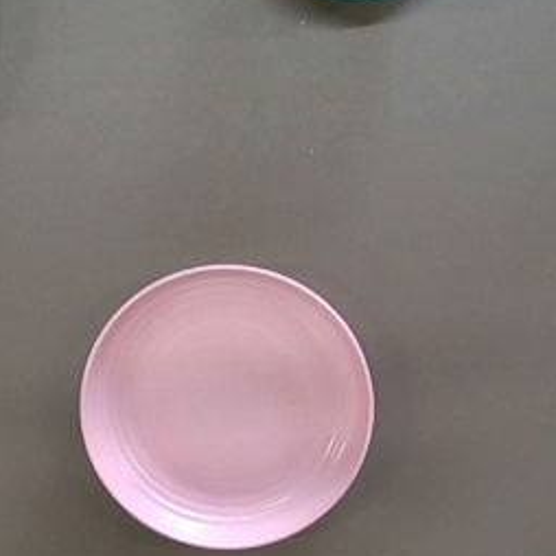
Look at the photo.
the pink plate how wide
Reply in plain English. 7.8 inches or so.
